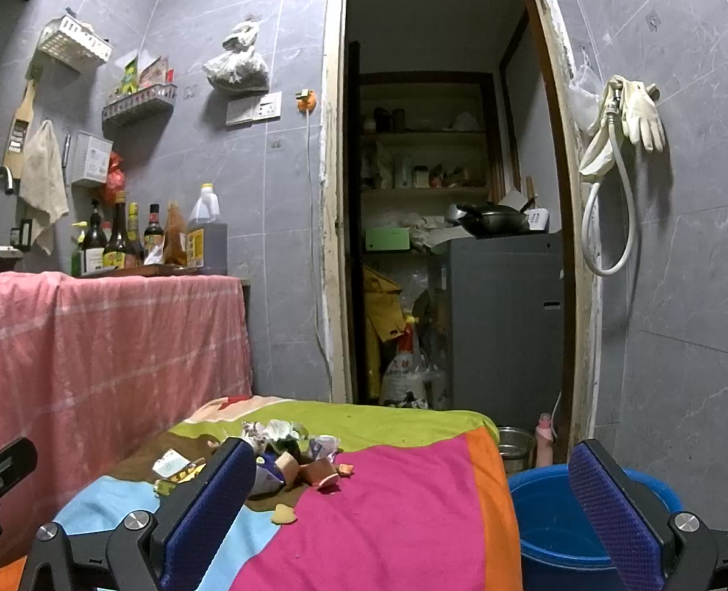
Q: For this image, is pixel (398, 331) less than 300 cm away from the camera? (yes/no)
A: Yes
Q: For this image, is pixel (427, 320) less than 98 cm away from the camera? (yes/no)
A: No
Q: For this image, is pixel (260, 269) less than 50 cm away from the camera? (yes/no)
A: No
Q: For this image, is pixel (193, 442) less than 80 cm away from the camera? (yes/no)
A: Yes
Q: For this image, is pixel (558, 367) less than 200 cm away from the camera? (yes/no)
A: Yes
